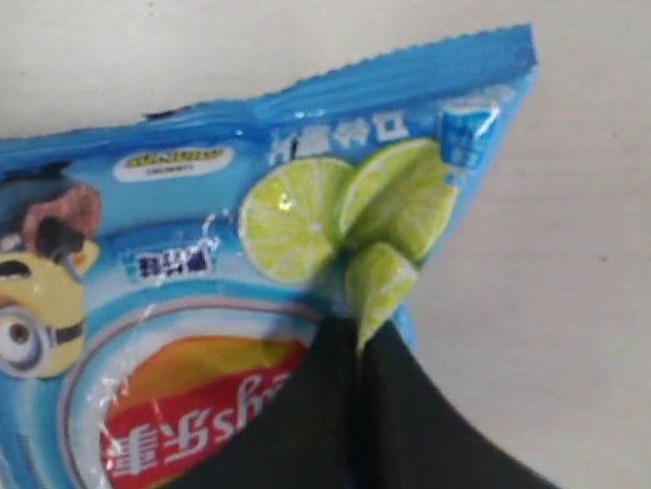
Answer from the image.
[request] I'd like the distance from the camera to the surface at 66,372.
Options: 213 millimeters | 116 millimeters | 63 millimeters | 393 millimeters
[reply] 116 millimeters
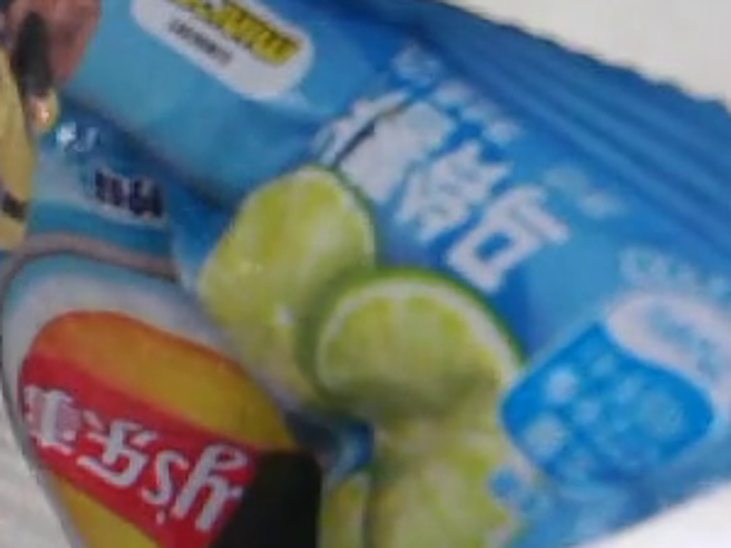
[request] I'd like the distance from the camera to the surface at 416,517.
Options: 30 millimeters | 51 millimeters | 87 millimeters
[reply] 87 millimeters
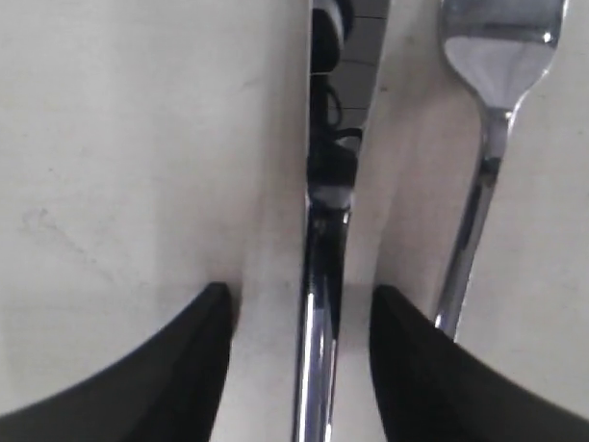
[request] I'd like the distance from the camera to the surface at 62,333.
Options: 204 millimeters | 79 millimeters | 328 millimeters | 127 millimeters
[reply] 127 millimeters
